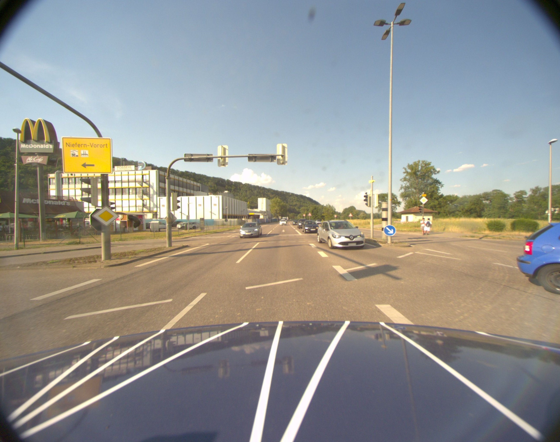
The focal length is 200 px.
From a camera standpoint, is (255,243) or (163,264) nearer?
(163,264)

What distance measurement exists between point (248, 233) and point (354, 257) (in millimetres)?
11149

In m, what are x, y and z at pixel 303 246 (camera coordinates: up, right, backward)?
(-1.44, 1.35, -11.98)

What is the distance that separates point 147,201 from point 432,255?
74183mm

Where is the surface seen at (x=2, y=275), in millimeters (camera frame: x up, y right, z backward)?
(-1867, -10062, -7090)

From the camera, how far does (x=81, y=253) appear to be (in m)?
12.3

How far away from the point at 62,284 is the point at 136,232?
29.3 meters

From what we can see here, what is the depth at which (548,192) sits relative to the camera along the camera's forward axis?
51.3ft

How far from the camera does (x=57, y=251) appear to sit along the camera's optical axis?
12945 millimetres

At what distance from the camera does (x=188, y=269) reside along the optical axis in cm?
710

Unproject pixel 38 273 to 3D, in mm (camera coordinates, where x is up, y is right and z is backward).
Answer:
(-1803, -8751, -7091)

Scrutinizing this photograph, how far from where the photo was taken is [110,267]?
7.36 metres

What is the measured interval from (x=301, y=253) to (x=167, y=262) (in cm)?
602

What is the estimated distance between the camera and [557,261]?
3613 millimetres

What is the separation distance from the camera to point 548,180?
15.6 metres

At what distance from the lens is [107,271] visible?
7.09 m

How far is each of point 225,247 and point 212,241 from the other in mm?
5272

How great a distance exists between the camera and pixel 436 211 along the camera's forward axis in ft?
159

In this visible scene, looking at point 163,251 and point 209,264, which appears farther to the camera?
point 163,251

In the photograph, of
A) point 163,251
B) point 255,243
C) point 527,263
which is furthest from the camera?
point 255,243

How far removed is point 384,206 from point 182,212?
206ft

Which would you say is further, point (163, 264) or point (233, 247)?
point (233, 247)

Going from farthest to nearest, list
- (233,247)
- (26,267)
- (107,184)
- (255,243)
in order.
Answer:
(107,184) → (255,243) → (233,247) → (26,267)
